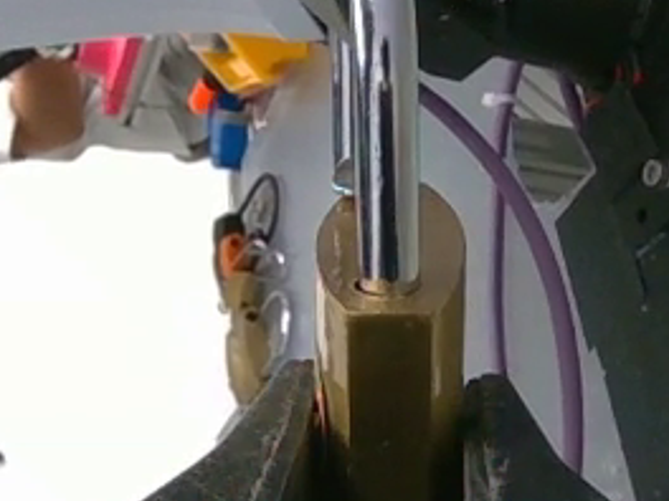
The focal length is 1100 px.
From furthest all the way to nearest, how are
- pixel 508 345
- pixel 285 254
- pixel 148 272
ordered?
pixel 148 272
pixel 285 254
pixel 508 345

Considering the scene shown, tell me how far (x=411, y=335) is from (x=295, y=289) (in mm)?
697

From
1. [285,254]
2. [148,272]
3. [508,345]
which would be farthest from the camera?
[148,272]

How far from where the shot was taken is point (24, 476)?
2360 mm

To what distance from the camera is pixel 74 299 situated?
2.309 meters

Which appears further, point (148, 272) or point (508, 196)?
point (148, 272)

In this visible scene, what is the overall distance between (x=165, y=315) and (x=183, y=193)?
0.667ft

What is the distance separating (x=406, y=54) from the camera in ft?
0.356

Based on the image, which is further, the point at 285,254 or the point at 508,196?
the point at 285,254

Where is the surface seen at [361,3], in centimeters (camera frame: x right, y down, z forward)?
(0.3, -2.5, 11.1)

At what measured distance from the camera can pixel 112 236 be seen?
217.3cm

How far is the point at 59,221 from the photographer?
2.542m

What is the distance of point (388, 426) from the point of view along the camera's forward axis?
0.368 feet

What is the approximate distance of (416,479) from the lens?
0.376 feet

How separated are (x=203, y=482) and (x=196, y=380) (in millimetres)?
1552

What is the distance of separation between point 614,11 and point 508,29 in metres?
0.045

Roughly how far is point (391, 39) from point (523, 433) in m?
0.042

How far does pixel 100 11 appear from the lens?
1.347ft

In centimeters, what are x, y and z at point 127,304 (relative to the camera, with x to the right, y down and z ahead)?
(-36.1, 9.7, 200.8)

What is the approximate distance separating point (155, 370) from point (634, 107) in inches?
57.64

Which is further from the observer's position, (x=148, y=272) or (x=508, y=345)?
(x=148, y=272)

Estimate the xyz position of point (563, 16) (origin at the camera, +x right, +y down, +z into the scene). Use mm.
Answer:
(86, -88, 404)

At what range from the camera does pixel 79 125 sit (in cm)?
153.0
